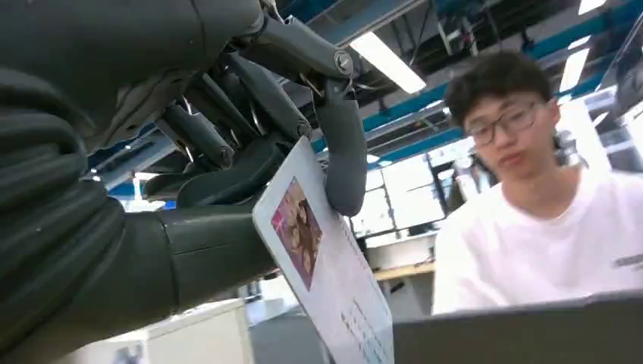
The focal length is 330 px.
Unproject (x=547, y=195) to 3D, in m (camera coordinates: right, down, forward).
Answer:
(0.400, 0.021, 0.584)

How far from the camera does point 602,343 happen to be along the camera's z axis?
163 mm

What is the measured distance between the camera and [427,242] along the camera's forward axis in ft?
7.296

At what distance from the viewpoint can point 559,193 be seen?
579 mm

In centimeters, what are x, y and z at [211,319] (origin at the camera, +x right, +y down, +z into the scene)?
(-20.9, 24.5, 58.2)

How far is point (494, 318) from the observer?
0.615 ft

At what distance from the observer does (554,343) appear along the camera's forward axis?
17.3cm

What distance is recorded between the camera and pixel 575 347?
16.9cm

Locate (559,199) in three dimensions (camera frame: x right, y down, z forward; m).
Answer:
(0.420, 0.029, 0.580)

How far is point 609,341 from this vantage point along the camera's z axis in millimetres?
161

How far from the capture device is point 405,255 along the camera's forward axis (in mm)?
2273

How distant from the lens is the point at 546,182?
0.579 m

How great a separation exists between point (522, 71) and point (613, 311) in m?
0.463
